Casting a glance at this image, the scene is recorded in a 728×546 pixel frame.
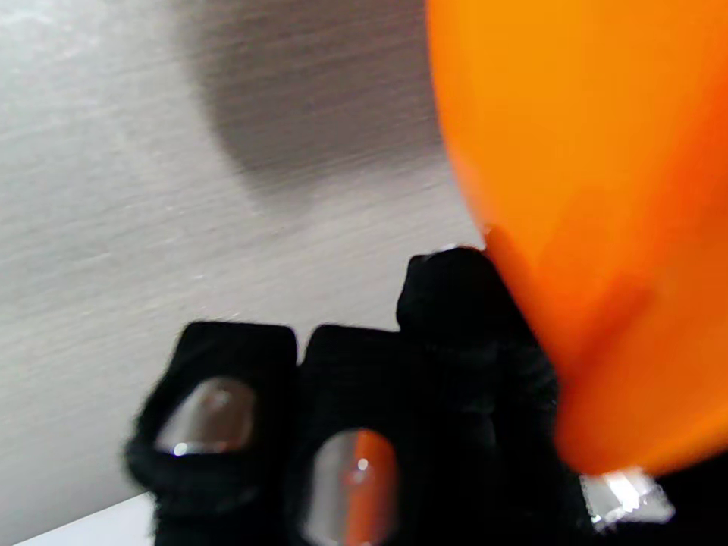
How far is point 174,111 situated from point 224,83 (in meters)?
0.015

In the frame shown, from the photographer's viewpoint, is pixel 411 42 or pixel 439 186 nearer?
pixel 411 42

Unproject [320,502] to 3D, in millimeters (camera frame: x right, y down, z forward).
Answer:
(-7, 38, 70)

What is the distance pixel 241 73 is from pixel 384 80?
0.127ft

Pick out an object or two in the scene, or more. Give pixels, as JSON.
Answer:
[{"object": "orange wall", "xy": [659, 228]}]

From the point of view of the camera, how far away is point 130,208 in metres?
0.125

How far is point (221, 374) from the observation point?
0.265 feet

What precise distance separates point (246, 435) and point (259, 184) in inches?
3.23

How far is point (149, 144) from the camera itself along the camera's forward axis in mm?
111

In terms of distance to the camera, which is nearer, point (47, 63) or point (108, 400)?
point (47, 63)

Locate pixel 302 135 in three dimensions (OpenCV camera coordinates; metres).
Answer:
(-0.018, -0.041, 0.123)

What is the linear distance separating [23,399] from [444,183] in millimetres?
198

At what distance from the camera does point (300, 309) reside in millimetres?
204

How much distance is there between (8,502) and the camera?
0.863ft

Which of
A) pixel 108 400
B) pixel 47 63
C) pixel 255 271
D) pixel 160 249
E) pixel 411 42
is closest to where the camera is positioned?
pixel 47 63

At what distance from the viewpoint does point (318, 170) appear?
0.447ft

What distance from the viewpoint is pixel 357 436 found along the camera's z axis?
7.4 centimetres

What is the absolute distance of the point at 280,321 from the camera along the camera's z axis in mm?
206
